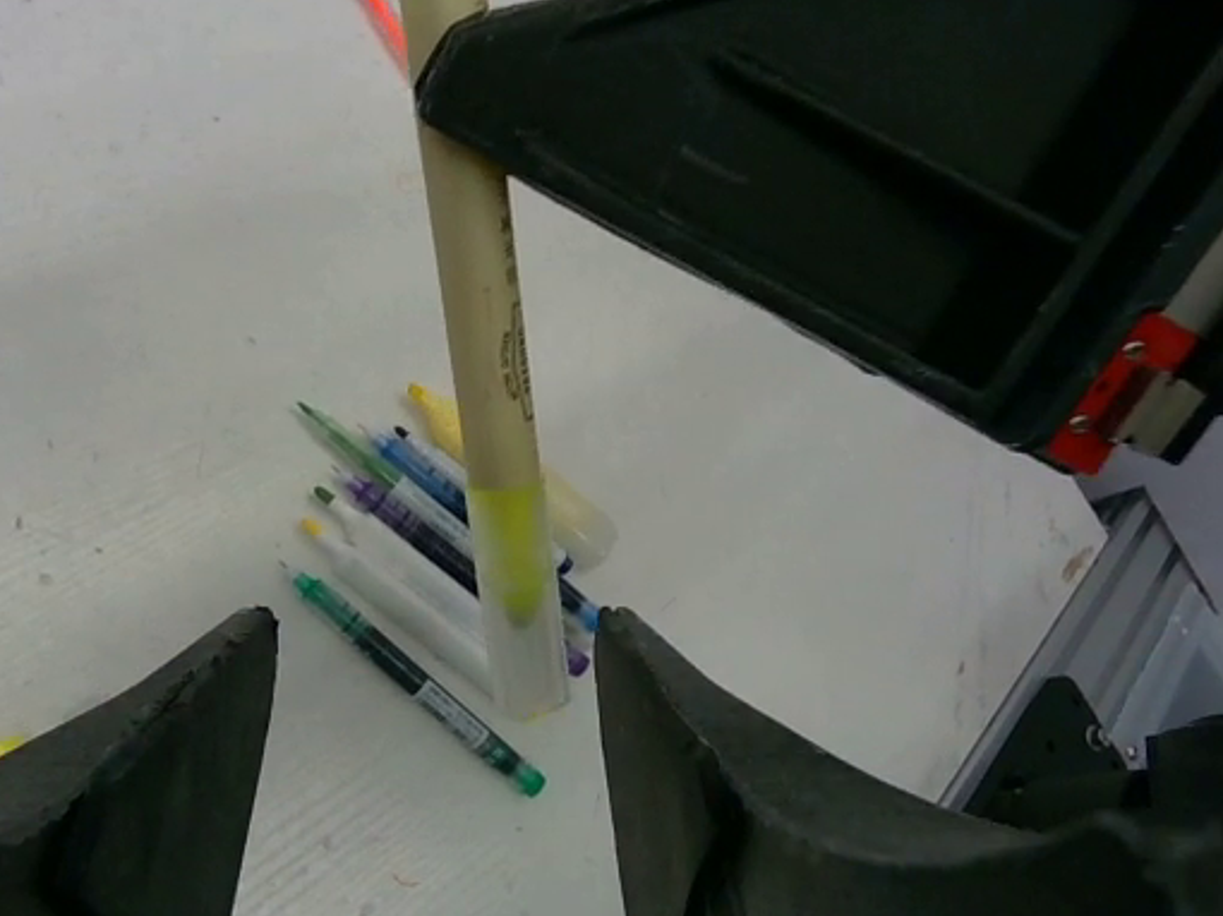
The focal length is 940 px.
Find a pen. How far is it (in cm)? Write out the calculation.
Position in the image: (317, 593)
Endpoints: (292, 572), (539, 791)
Size in pixels = sqrt((539 - 292)**2 + (791 - 572)**2) = 330 px
True size ~ 11.7 cm
Distance = focal length * true size / size in pixels = 940 * 11.7 / 330 = 33.3 cm
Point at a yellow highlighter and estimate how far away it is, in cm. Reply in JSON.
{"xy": [583, 528], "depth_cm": 37.4}
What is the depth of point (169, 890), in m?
0.09
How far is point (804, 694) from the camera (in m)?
0.42
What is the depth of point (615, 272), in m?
0.44
